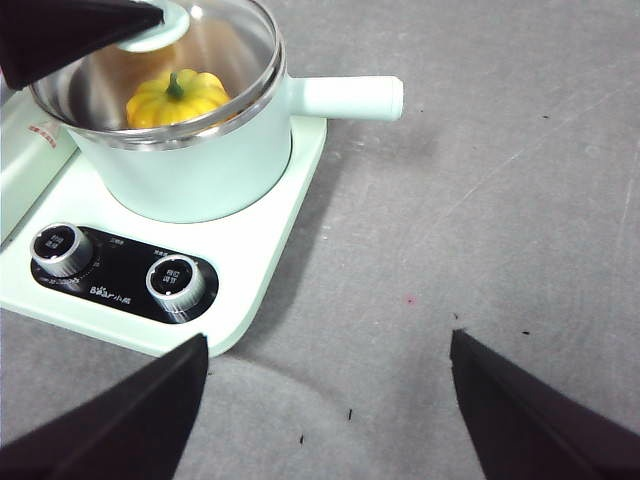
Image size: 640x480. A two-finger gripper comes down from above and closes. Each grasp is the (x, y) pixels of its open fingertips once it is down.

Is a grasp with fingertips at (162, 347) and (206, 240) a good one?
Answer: No

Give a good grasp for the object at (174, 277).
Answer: [[129, 278], [232, 290]]

